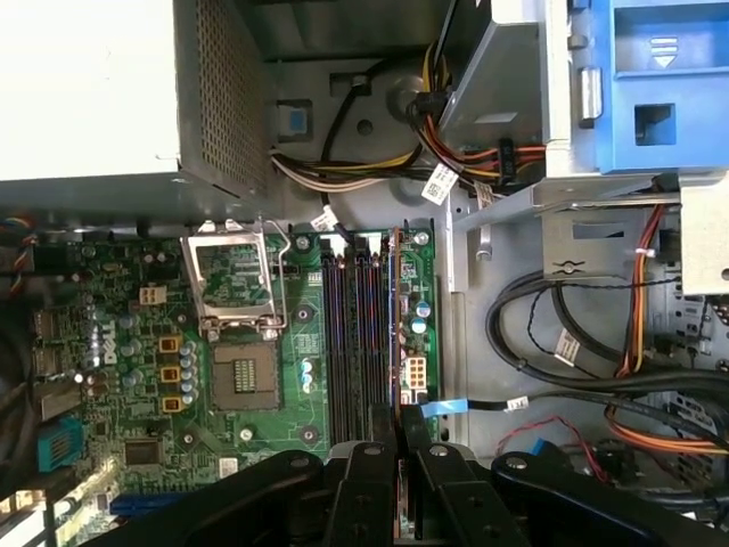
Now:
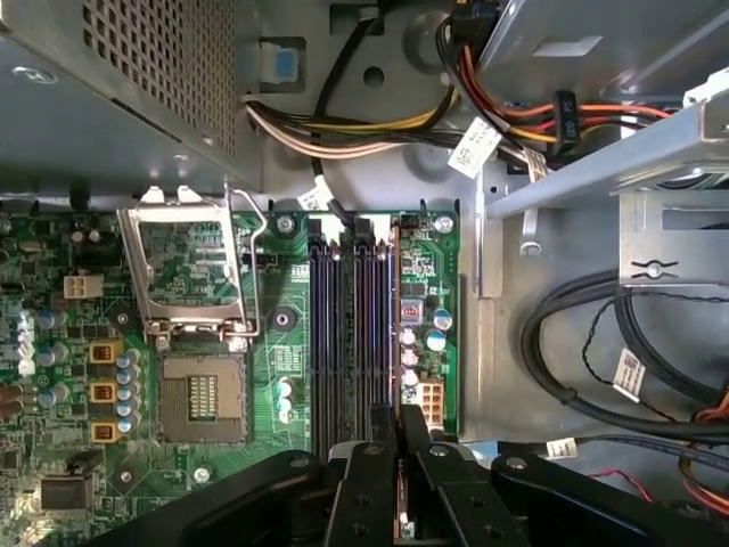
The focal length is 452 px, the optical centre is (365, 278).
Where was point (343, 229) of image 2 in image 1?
[346, 245]
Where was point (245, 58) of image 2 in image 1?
[268, 120]
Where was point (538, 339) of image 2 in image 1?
[498, 322]
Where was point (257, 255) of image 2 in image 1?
[284, 267]
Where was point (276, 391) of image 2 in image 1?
[300, 369]
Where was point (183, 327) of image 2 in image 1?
[229, 323]
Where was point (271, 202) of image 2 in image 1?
[290, 225]
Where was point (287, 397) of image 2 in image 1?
[309, 372]
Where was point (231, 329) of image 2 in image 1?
[265, 323]
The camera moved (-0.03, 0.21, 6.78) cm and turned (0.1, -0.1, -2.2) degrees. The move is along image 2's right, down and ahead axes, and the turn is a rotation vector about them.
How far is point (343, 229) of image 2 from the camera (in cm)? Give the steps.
Match in image 1: (346, 245)
Lens distortion: small
Without the rotation = (346, 245) rotated by (-0.1, 0.1, 2.2) degrees = (348, 245)
Parallax in y = 245 - 229 = 16 px
Pixels from centre = 245 - 278 = -33 px
Depth = (focal length · move down - pixels from centre · move ahead) / parallax = (452 · 0.21 - (-33) · 6.78) / 16 = (94.92 - (-223.74)) / 16 = 318.66 / 16 = 19.9 cm
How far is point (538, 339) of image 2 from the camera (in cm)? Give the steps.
Match in image 1: (498, 322)
Lens distortion: small
Without the rotation = (498, 322) rotated by (-0.1, 0.1, 2.2) degrees = (497, 328)
Parallax in x = 497 - 538 = -41 px
Pixels from centre = 497 - 365 = 132 px
Depth = (focal length · move right - pixels from centre · move ahead) / parallax = (452 · (-0.03) - 132 · 6.78) / (-41) = (-13.56 - 894.96) / (-41) = -908.52 / (-41) = 22.2 cm
